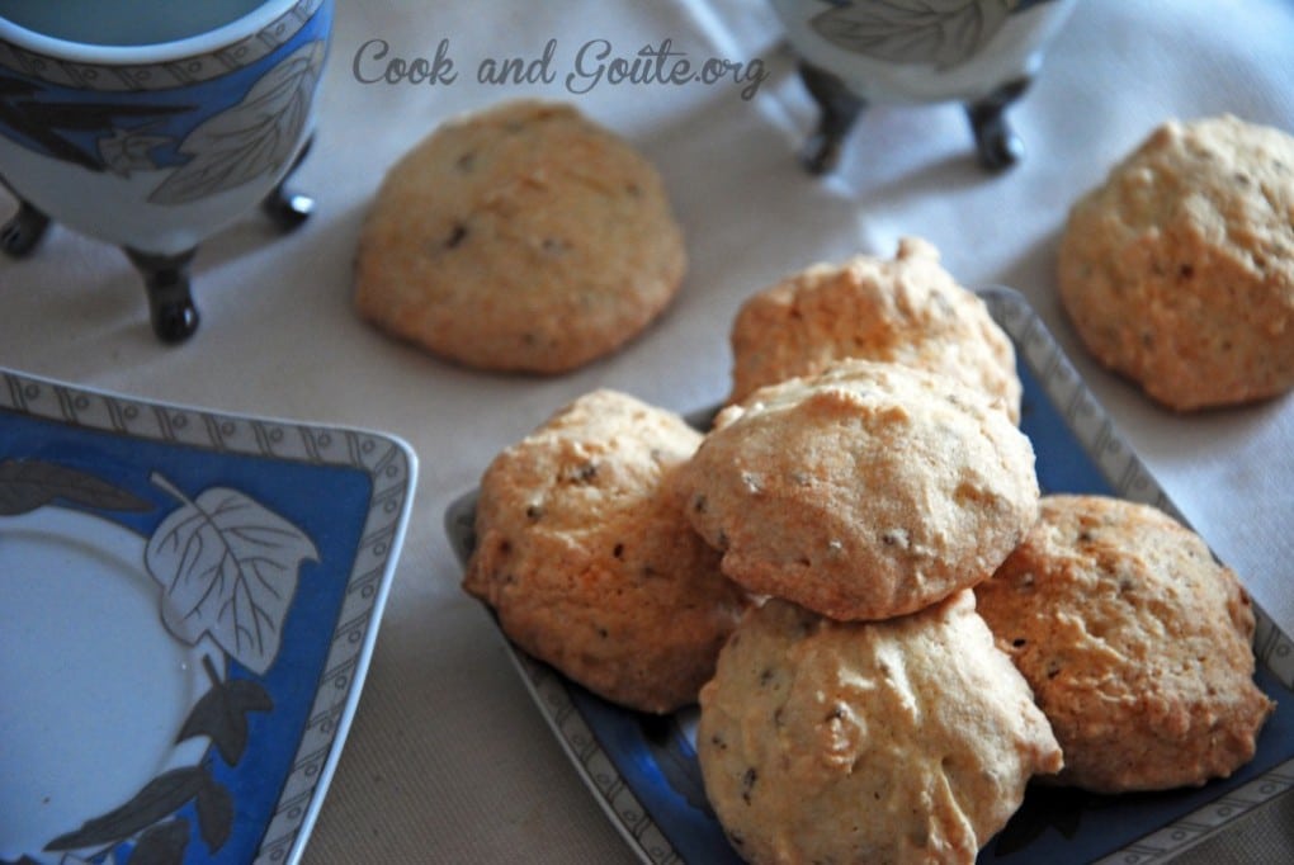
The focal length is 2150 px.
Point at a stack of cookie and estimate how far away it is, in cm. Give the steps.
Pixel: (867, 570)
Edge pixels: (867, 259), (867, 859)
Span in pixels = 859 - 259 = 600 px
Physical span ≈ 10.3 cm
Depth = focal length × physical span / span in pixels = 2150 × 10.3 / 600 = 36.9 cm
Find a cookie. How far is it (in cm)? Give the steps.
Pixel: (863, 488)
Edge pixels: (688, 494), (1037, 483)
Span in pixels = √((1037 - 688)² + (494 - 483)²) = 349 px
Physical span ≈ 6.1 cm
Depth = focal length × physical span / span in pixels = 2150 × 6.1 / 349 = 37.6 cm
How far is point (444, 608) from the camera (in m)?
0.439
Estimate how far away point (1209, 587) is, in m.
0.397
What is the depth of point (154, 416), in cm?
42.0
